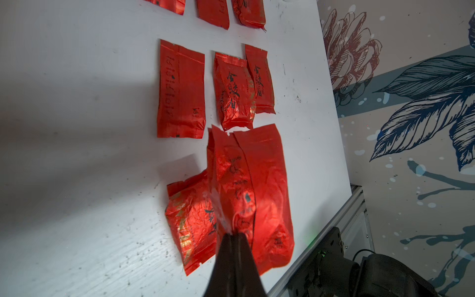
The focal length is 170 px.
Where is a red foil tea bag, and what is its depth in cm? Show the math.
Pixel: (180, 116)
Edge pixels: (180, 137), (183, 47)
Apparent size = √((183 - 180)² + (137 - 47)²) = 90 px
Actual size ≈ 10.4 cm
Distance from the camera = focal length × actual size / apparent size = 170 × 10.4 / 90 = 19.6 cm
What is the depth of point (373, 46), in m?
0.45
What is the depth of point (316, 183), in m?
0.38
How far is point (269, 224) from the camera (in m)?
0.10
